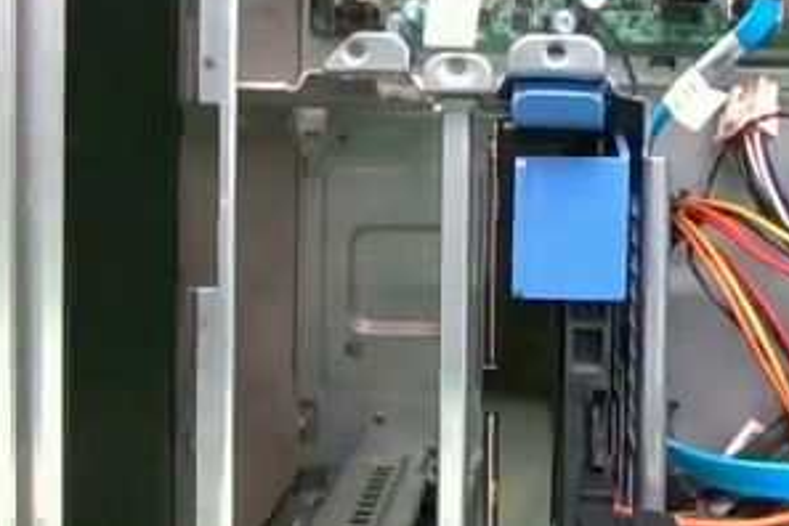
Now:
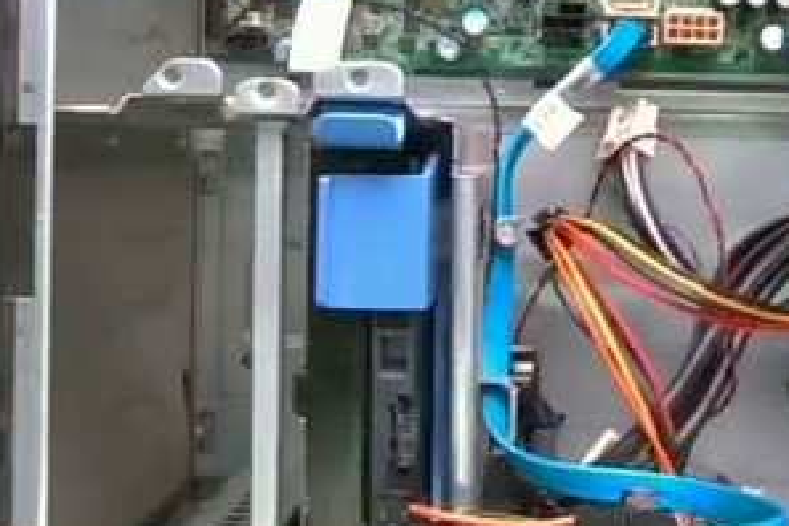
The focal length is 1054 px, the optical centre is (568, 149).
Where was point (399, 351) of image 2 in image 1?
[594, 344]
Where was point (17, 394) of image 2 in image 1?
[200, 392]
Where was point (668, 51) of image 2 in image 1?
out of view
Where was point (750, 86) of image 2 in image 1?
out of view
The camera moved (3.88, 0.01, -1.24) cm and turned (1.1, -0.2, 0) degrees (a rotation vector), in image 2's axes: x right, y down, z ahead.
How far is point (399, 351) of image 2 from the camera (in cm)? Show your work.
Same point in image 1: (594, 344)
Lens distortion: small
Without the rotation = (594, 344) rotated by (-1.1, 0.2, 0) degrees = (598, 365)
Disparity in x = 598 − 399 = 199 px
Pixels from centre = 598 − 568 = 30 px
Depth = (focal length × move right − pixels from centre × move ahead) ÷ disparity = (1054 × 3.88 − 30 × (-1.24)) ÷ 199 = (4089.52 − (-37.2)) ÷ 199 = 4126.72 ÷ 199 = 20.7 cm
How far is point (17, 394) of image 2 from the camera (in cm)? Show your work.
Same point in image 1: (200, 392)
Lens distortion: small
Without the rotation = (200, 392) rotated by (-1.1, 0.2, 0) degrees = (202, 413)
Disparity in x = 202 − 17 = 185 px
Pixels from centre = 202 − 568 = -366 px
Depth = (focal length × move right − pixels from centre × move ahead) ÷ disparity = (1054 × 3.88 − (-366) × (-1.24)) ÷ 185 = (4089.52 − 453.84) ÷ 185 = 3635.68 ÷ 185 = 19.7 cm
